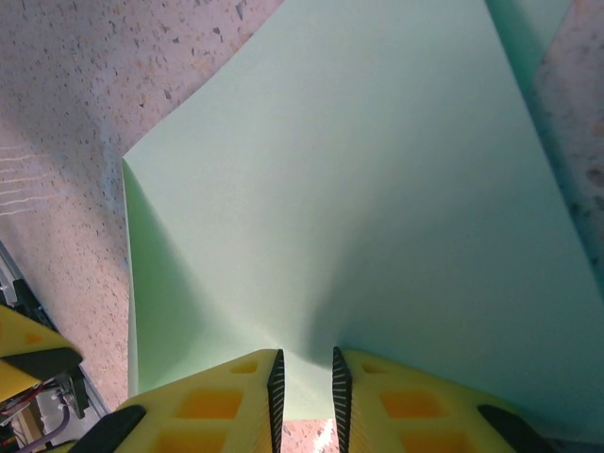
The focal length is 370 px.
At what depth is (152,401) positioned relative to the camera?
65 mm

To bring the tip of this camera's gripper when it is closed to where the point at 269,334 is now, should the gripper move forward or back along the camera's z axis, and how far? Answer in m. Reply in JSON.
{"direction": "forward", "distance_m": 0.021}

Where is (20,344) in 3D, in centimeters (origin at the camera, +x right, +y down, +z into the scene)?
(-10.3, 4.2, 13.3)

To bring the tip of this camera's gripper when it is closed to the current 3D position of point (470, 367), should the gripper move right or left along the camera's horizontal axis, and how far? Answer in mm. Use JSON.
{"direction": "right", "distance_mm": 31}

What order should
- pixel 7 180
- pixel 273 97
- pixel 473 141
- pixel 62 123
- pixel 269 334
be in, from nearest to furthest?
pixel 473 141
pixel 273 97
pixel 269 334
pixel 62 123
pixel 7 180

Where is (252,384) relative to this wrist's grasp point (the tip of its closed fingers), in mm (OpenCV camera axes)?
(-11, -5, -23)

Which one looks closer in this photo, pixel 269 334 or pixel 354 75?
pixel 354 75

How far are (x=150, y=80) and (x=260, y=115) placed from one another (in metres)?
0.057

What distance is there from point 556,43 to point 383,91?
0.027 m

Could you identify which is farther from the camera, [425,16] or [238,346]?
[238,346]

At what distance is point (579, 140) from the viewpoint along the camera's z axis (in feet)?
0.168

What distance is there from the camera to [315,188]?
0.087 metres

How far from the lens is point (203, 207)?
0.394ft

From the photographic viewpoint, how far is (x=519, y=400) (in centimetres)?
6.7

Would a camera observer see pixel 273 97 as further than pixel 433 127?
Yes

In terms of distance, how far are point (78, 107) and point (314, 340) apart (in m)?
0.164

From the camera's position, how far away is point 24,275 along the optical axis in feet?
1.496

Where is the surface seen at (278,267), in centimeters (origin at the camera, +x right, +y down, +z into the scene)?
(-0.7, 1.0, 10.3)

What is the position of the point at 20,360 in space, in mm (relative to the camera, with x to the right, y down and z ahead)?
(-103, 47, 133)

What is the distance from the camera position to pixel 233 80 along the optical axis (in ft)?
0.319

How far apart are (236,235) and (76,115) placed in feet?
0.431

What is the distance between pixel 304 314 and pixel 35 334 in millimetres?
110

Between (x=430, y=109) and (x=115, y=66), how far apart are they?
5.06 inches

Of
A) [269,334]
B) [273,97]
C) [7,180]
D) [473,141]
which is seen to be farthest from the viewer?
[7,180]

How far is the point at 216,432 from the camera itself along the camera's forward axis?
0.056 m

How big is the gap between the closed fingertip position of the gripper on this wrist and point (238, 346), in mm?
42

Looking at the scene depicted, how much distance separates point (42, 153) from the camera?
0.244 meters
